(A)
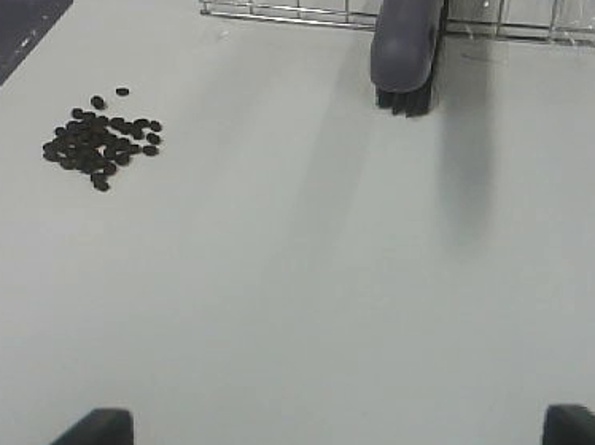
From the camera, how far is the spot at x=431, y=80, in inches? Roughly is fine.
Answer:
22 inches.
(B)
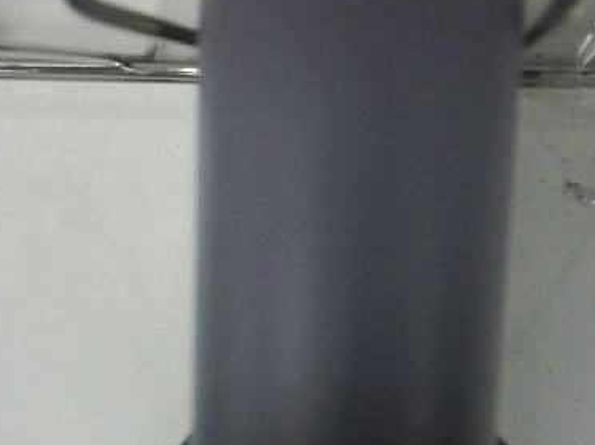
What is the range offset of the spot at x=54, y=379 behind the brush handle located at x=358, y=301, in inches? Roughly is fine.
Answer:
5 inches.
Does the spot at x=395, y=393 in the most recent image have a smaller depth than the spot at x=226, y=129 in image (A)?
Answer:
Yes.
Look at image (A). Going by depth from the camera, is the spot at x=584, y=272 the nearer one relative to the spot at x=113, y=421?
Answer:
No.
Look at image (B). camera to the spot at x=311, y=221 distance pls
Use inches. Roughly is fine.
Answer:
3 inches.
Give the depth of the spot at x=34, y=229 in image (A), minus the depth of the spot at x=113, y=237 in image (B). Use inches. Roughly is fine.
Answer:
12 inches.
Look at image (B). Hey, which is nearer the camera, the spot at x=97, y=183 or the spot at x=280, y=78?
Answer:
The spot at x=280, y=78.
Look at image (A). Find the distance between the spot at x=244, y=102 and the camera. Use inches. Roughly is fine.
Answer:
21 inches.
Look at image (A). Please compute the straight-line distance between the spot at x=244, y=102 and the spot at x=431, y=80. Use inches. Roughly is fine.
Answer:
5 inches.
